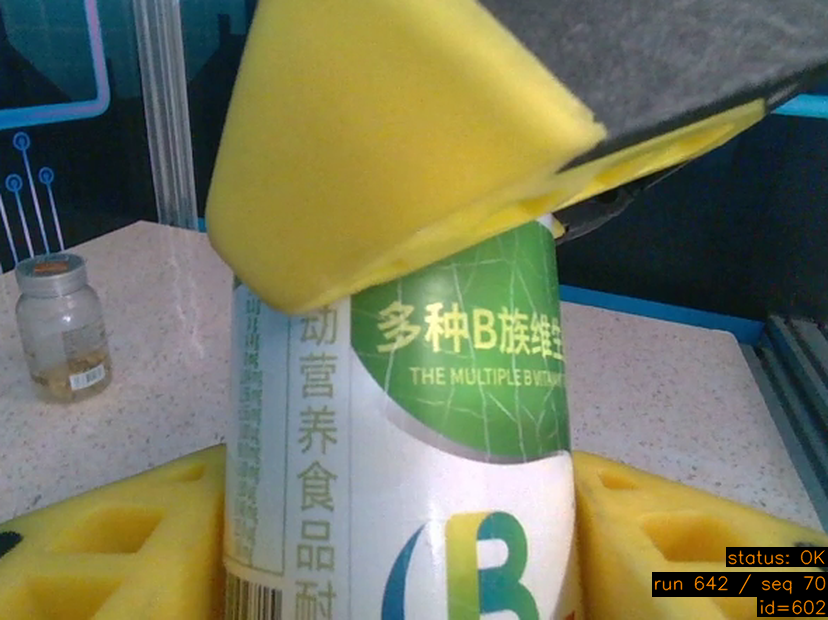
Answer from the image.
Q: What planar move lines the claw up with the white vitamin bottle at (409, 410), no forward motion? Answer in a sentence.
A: Centering the claw on the white vitamin bottle at (409, 410) means moving it 0.1 centimeters right and 3.4 centimeters up.
